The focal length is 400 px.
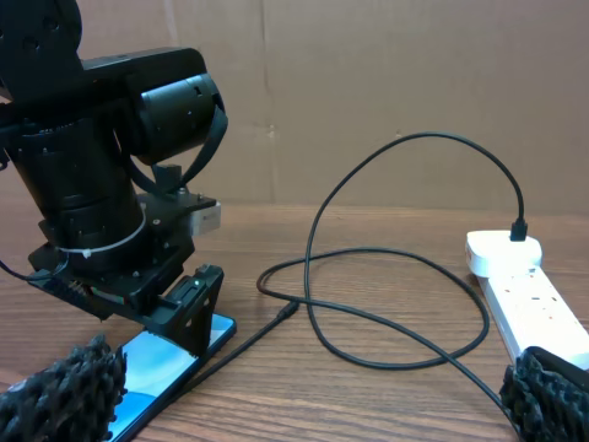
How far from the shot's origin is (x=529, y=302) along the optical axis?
0.348 meters

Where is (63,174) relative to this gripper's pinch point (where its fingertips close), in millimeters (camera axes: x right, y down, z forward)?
(-141, -61, 145)

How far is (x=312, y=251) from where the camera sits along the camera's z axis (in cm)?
51.0

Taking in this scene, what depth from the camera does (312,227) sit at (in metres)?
0.553

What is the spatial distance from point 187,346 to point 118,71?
0.201 metres

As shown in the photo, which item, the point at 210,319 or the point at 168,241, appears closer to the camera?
the point at 168,241

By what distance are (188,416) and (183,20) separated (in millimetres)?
519

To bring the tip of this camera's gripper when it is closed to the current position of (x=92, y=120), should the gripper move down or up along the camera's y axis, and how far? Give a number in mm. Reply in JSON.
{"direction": "up", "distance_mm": 93}

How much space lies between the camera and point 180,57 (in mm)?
267

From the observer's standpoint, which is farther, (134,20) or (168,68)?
(134,20)

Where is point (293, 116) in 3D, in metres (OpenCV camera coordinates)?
(0.000, -0.157, 0.596)

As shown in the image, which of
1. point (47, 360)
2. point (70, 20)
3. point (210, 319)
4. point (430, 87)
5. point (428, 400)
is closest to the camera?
point (70, 20)

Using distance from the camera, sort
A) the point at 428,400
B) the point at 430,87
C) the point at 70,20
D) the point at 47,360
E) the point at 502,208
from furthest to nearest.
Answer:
the point at 502,208
the point at 430,87
the point at 47,360
the point at 428,400
the point at 70,20

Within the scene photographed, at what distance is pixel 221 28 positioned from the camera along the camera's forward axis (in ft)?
1.871

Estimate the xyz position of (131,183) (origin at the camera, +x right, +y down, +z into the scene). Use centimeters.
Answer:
(-11.0, -2.5, 27.9)

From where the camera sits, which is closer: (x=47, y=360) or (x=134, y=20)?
(x=47, y=360)

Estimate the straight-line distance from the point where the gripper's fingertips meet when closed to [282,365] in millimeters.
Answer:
261

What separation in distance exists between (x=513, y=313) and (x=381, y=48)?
0.379 meters

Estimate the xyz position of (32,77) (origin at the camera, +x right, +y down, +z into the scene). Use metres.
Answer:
(-0.134, -0.074, 0.213)

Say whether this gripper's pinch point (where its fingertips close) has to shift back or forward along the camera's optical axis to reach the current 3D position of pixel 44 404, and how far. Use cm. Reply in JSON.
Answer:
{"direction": "back", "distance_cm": 2.4}

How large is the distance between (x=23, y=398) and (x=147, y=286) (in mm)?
216

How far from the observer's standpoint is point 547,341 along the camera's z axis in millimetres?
305

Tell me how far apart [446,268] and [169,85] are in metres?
0.350

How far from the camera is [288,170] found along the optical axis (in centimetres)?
63.3

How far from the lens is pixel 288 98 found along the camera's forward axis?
1.929 ft

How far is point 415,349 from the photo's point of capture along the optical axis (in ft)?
1.124

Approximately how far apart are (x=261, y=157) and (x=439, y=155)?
272 mm
